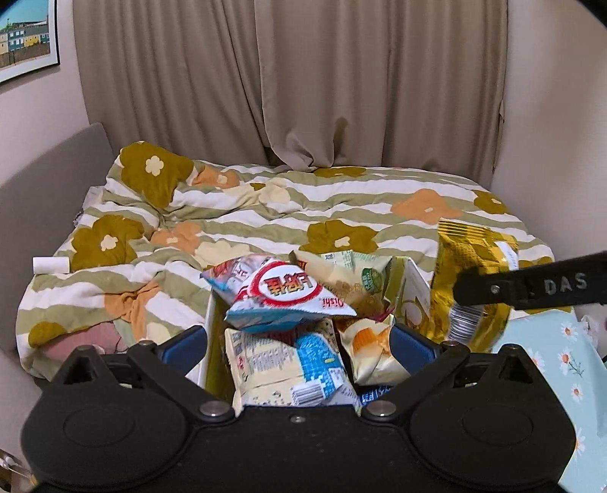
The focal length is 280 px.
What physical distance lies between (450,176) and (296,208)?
847mm

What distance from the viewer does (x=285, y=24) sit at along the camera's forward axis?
856mm

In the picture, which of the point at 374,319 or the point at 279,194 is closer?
the point at 374,319

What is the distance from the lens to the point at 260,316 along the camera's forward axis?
215 mm

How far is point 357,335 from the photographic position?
275 millimetres

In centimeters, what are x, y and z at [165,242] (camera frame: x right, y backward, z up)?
(-44.7, -88.2, 6.9)

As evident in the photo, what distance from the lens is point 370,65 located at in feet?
3.29

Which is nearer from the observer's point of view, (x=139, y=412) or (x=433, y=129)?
(x=139, y=412)

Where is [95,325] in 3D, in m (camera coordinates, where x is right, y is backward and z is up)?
(-0.517, -0.572, -0.160)

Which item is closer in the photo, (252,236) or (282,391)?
(282,391)

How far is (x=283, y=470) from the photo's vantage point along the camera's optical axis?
43mm

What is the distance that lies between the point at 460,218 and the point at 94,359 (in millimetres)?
1108

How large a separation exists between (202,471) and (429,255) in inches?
34.56

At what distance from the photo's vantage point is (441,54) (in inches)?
36.20

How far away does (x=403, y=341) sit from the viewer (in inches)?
4.80

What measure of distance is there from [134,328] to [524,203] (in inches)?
63.91

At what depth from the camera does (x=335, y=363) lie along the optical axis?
0.22m

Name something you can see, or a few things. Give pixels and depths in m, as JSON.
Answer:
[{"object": "box", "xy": [415, 282], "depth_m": 0.330}, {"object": "white bag", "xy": [288, 299], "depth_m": 0.225}]
